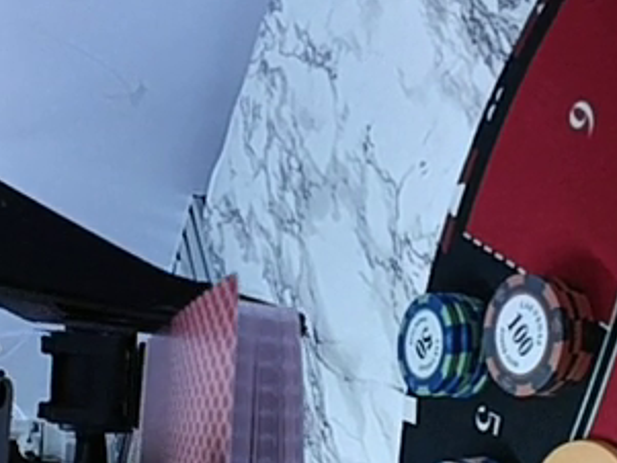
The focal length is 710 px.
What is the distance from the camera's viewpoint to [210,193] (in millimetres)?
658

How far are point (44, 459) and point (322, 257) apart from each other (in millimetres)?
1194

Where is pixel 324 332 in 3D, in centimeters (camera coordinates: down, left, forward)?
(5.7, -0.9, 39.8)

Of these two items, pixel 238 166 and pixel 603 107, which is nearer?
pixel 603 107

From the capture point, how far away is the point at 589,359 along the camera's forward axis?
8.28 inches

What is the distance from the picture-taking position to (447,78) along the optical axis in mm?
310

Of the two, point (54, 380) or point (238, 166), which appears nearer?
point (54, 380)

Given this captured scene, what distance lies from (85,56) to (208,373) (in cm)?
55.6

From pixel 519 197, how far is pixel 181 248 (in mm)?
531

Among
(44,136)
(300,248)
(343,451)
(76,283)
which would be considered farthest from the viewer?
(44,136)

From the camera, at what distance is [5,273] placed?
0.128m

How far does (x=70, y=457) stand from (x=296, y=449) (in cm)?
141.8

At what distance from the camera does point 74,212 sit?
0.705m

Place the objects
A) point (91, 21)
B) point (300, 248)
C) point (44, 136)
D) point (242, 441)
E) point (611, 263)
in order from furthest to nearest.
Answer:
point (44, 136)
point (91, 21)
point (300, 248)
point (611, 263)
point (242, 441)

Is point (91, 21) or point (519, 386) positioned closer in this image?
point (519, 386)

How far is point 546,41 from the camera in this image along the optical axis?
24.8 centimetres

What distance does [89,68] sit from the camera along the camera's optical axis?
2.020ft

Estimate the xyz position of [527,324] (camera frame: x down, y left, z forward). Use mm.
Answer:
(30, -70, 217)

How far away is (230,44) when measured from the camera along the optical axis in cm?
63.4

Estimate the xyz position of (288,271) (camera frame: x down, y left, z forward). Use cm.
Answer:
(2.6, 1.3, 45.9)

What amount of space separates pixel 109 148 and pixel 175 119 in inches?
2.81

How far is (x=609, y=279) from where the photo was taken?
0.683 feet

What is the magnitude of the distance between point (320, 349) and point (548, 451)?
19.2 centimetres
